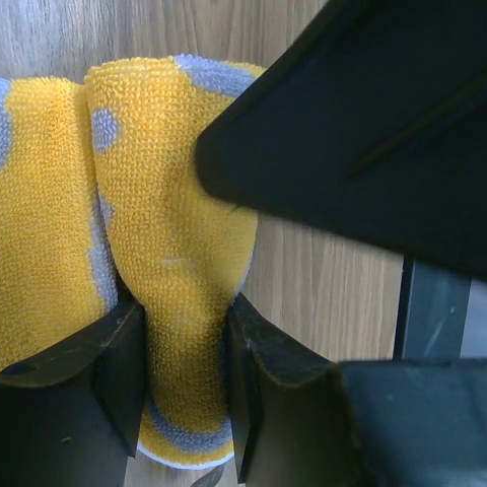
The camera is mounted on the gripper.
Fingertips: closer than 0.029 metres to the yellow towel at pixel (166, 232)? no
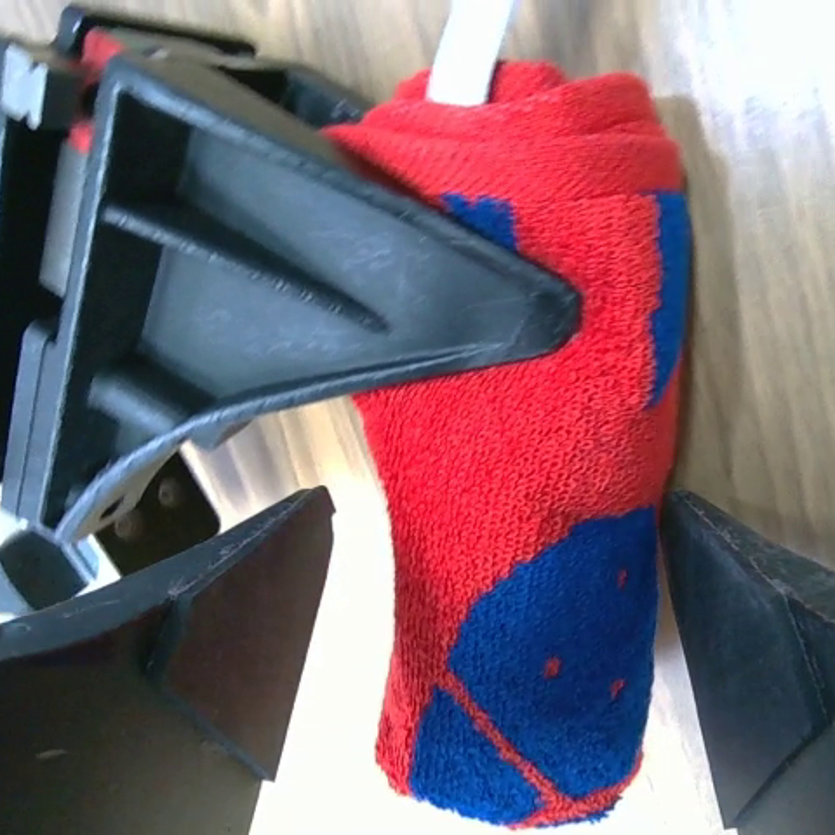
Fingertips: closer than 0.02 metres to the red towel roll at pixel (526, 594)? no
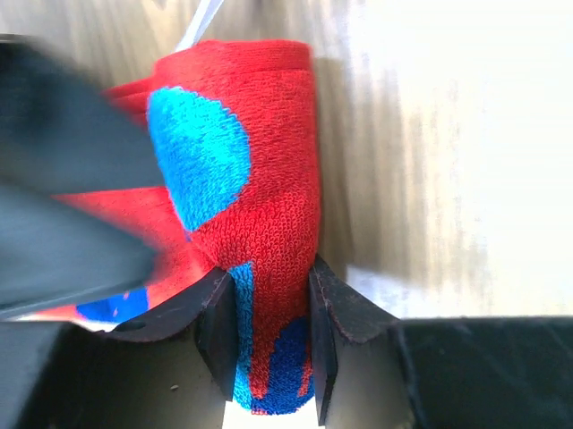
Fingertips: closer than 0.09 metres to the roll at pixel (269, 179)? yes
